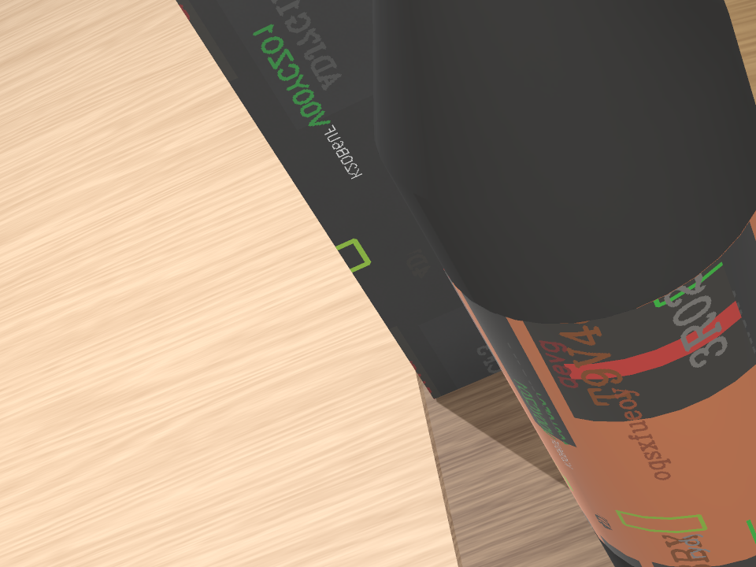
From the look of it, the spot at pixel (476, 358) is 0.47 m from the camera.
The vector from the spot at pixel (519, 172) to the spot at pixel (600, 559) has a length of 0.20 m.
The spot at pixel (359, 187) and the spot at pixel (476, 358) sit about 0.09 m from each other.
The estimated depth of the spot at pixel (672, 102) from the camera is 0.24 m.
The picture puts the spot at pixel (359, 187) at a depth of 0.41 m.
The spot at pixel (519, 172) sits 0.25 m from the camera.
